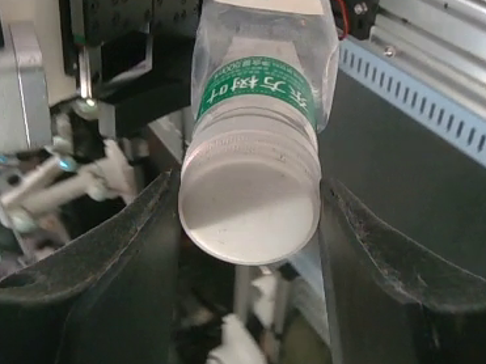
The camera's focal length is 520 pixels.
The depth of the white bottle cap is 13.7 cm.
